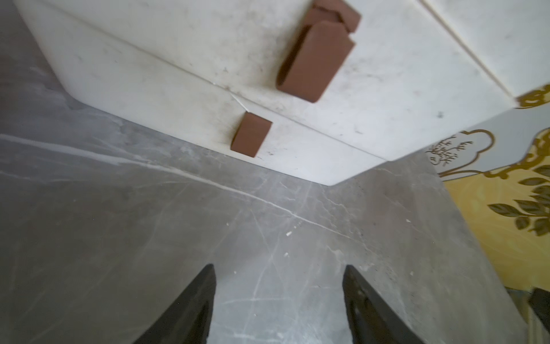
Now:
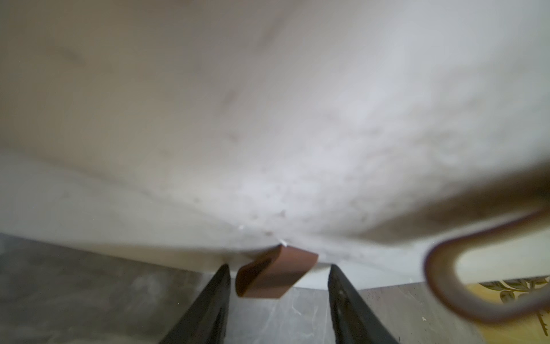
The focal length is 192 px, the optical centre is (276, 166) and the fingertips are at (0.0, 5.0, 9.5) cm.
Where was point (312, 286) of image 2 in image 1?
[295, 175]
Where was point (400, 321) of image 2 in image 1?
[380, 219]
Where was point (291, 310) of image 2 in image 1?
[279, 183]
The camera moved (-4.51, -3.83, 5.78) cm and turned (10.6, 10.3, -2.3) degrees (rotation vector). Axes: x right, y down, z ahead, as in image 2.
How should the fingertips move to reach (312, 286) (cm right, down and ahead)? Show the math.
Match in image 1: (295, 175)
Lens distortion: small, but non-square pixels can throw off triangulation
Depth by eye ≈ 14.3 cm
Right of the camera ≈ 2.6 cm
Down from the camera ≈ 8.3 cm
From the fingertips = (right, down, depth) − fingertips = (2.6, 8.3, 14.3) − (0.0, 5.0, 9.5) = (2.6, 3.3, 4.8) cm
Would closing now pinch that exact spot? no
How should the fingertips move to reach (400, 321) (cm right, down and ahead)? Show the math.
Match in image 1: (380, 219)
Lens distortion: small, but non-square pixels can throw off triangulation
Depth by eye ≈ 20.2 cm
Right of the camera ≈ 13.1 cm
Down from the camera ≈ 15.2 cm
From the fingertips = (right, down, depth) − fingertips = (13.1, 15.2, 20.2) − (0.0, 5.0, 9.5) = (13.1, 10.2, 10.7) cm
Would closing now pinch that exact spot? no
